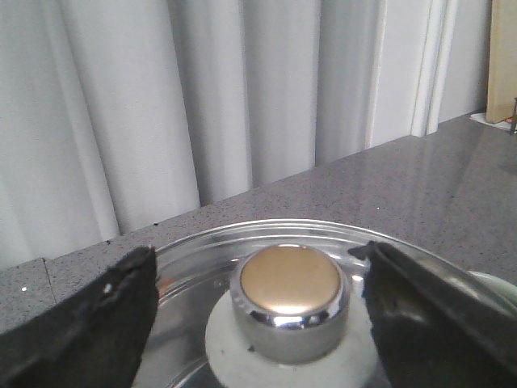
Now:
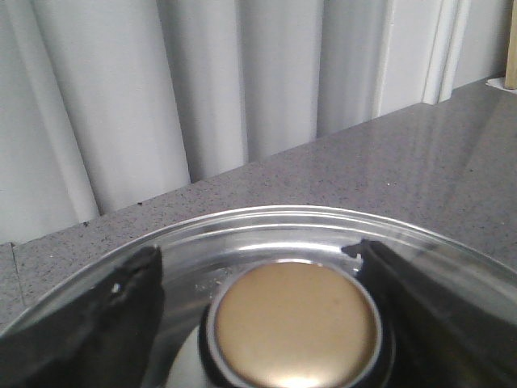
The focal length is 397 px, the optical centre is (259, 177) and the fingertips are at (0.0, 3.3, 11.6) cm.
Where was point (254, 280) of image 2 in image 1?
[262, 256]
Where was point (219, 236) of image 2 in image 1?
[227, 245]
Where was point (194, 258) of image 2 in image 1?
[204, 263]
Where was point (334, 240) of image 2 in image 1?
[329, 247]
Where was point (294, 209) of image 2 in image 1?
[293, 222]
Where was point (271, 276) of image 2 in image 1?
[274, 254]
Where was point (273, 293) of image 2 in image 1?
[274, 262]
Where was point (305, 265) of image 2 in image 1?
[296, 247]
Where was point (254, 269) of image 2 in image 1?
[262, 251]
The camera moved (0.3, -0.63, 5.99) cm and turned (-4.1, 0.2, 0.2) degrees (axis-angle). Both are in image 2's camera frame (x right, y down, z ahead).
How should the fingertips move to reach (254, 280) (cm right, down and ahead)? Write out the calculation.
Match in image 1: (262, 256)
Lens distortion: small
Without the rotation = (262, 256) rotated by (4.1, -0.2, -0.2) degrees = (261, 227)
Shift in y = 227 - 280 = -53 px
Pixels from centre = 227 - 177 = 50 px
Depth = (focal length * move down - pixels from centre * move ahead) / shift = (397 * (-0.63) - 50 * 5.99) / (-53) = (-250.11 - 299.5) / (-53) = -549.61 / (-53) = 10.4 cm
Right of the camera = (x - centre x) * depth / focal length = (254 - 259) * 10.4 / 397 = -0.1 cm
Down from the camera = (y - centre y) * depth / focal length = (280 - 177) * 10.4 / 397 = 2.7 cm
From the fingertips = (right, down, depth) - fingertips = (-0.1, 2.7, 10.4) - (0.0, 3.3, 11.6) = (-0.1, -0.6, -1.2) cm
Between the fingers? maybe
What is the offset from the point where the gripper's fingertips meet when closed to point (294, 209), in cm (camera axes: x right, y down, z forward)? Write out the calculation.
Match in image 1: (293, 222)
Lens distortion: small
Without the rotation = (293, 222) rotated by (4.1, -0.2, -0.2) degrees = (292, 193)
Shift in y = 193 - 209 = -16 px
Pixels from centre = 193 - 177 = 16 px
Depth = (focal length * move down - pixels from centre * move ahead) / shift = (397 * (-0.63) - 16 * 5.99) / (-16) = (-250.11 - 95.84) / (-16) = -345.95 / (-16) = 21.6 cm
Right of the camera = (x - centre x) * depth / focal length = (294 - 259) * 21.6 / 397 = 1.9 cm
Down from the camera = (y - centre y) * depth / focal length = (209 - 177) * 21.6 / 397 = 1.7 cm
From the fingertips = (right, down, depth) - fingertips = (1.9, 1.7, 21.6) - (0.0, 3.3, 11.6) = (1.9, -1.6, 10.0) cm
Between the fingers? no
